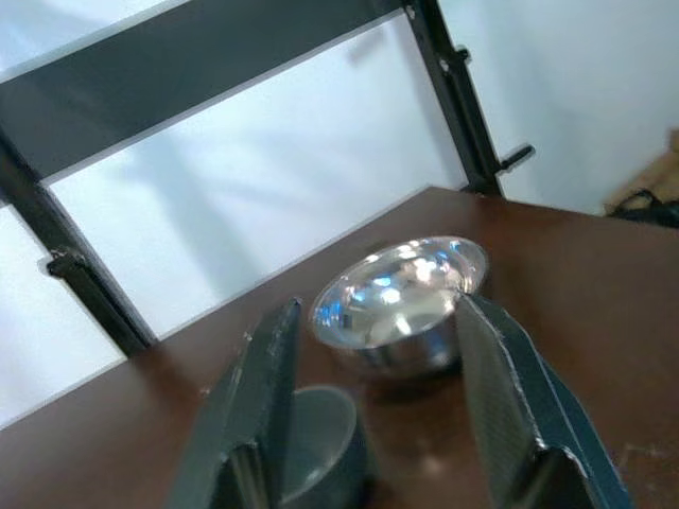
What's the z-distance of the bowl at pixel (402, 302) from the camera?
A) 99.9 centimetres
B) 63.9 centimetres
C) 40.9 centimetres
C) 40.9 centimetres
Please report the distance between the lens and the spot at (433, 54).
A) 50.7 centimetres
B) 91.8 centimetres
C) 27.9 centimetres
B) 91.8 centimetres
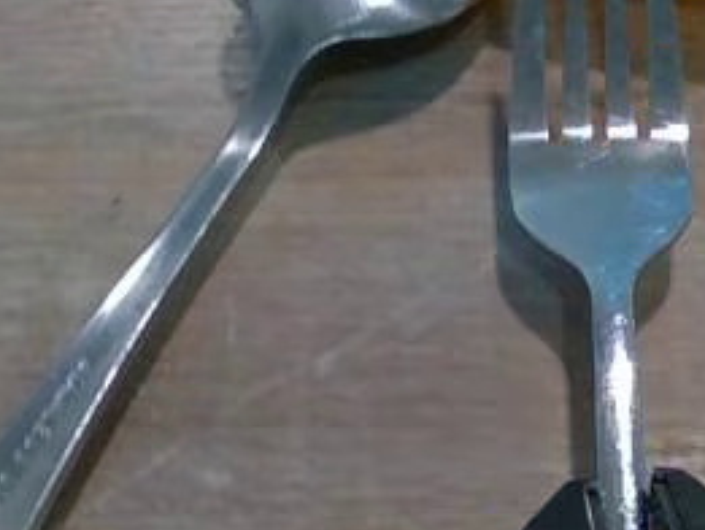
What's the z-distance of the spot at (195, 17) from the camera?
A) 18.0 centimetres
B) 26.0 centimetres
A) 18.0 centimetres
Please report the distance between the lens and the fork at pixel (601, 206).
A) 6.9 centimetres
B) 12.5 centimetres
B) 12.5 centimetres
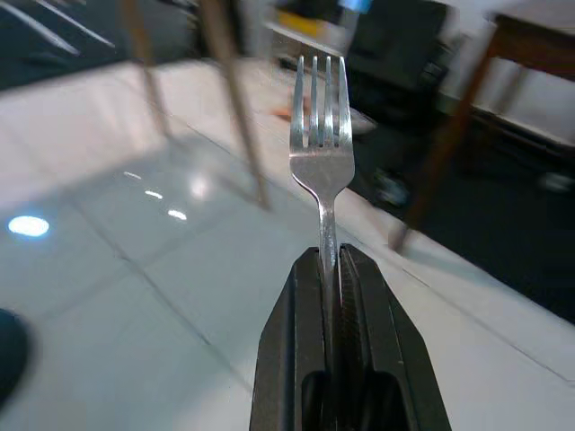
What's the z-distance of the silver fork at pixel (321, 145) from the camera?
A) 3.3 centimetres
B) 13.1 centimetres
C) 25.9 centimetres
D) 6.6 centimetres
B) 13.1 centimetres
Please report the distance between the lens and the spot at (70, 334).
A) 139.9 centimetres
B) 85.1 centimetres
B) 85.1 centimetres
